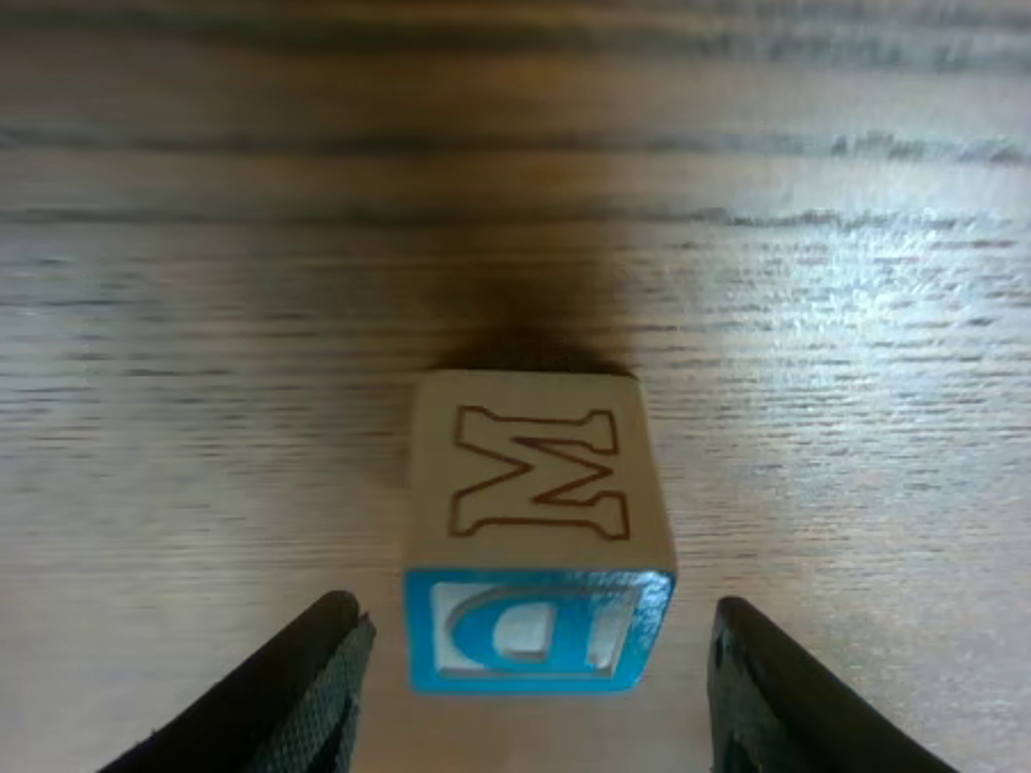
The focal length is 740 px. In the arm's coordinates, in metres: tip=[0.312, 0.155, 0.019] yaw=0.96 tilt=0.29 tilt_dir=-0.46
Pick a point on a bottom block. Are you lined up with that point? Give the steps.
Bottom block: pixel (521, 632)
Where the gripper would land: (530, 631)
Error right in the image ≈ -0.002 m
Error up in the image ≈ 0.007 m
Image right, in the arm's axes = (cos(yaw), sin(yaw)) = (cos(0.96), sin(0.96)) = (0.574, 0.819)
Image up, in the arm's axes = (-sin(yaw), cos(yaw)) = (-0.819, 0.574)
Move = error right · image right + error up · image up = -0.002 · (0.574, 0.819) + 0.007 · (-0.819, 0.574) = (-0.007, 0.002) m
Goal = tip + move = (0.312, 0.155) + (-0.007, 0.002) = (0.305, 0.157) m
Length of the move = √((-0.007)² + 0.002²) = 0.007 m
Lined up (within 0.02 m)? 0.007 < 0.02, so yes
